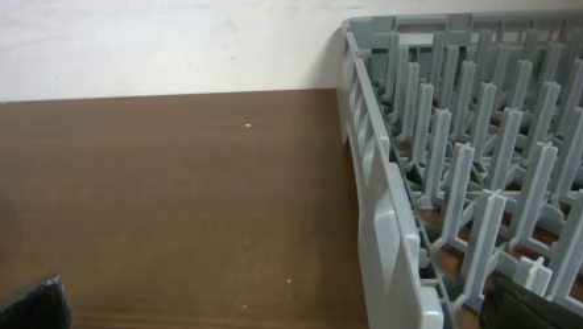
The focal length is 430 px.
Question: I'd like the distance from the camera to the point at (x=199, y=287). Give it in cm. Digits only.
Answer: 31.5

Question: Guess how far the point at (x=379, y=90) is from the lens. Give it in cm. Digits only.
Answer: 53.4

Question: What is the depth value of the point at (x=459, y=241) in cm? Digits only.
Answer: 33.0

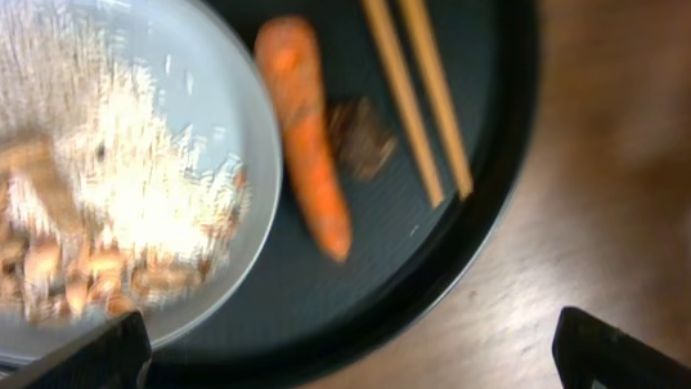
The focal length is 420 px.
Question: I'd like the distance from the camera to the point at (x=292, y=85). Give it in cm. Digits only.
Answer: 20.4

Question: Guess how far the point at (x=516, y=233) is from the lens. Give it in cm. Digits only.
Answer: 27.4

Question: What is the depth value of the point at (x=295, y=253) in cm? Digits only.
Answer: 24.2

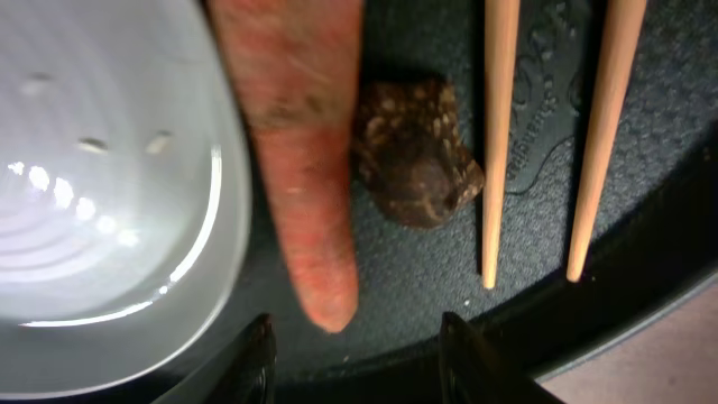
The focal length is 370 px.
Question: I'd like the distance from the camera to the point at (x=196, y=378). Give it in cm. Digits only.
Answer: 6.2

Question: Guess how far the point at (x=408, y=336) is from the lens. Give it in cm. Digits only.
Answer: 14.9

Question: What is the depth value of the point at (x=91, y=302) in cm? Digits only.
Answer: 13.1

